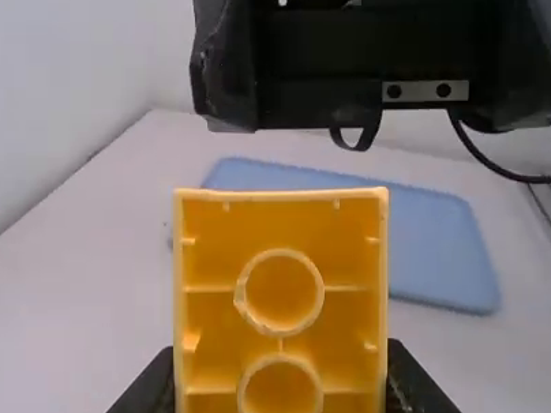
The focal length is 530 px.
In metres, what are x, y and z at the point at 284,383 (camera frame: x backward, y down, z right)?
(-0.083, 0.027, 0.001)

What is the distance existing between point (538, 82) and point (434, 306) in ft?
1.580

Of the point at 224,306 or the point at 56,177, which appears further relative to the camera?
the point at 56,177

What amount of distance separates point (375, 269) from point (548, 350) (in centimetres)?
54.5

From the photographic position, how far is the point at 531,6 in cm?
14.1

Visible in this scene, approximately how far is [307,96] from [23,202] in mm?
565

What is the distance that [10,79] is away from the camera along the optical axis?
59.0 cm

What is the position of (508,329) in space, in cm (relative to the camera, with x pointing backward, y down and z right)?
(-56.4, 12.9, 24.5)

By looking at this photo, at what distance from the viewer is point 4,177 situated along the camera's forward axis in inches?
24.26

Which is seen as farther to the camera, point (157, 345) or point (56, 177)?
point (56, 177)

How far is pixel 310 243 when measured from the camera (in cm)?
8.2

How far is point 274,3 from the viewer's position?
0.212 meters

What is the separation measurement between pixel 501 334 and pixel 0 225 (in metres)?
0.575

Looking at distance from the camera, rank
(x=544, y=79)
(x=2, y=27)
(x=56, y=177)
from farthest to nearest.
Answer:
(x=56, y=177) → (x=2, y=27) → (x=544, y=79)

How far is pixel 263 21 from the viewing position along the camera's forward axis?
0.705 feet

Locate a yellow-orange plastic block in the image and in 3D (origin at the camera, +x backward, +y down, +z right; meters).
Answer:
(348, 318), at (-0.083, 0.017, 0.011)

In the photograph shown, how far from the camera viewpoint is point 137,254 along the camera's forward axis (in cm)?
60.2

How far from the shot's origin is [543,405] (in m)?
0.478
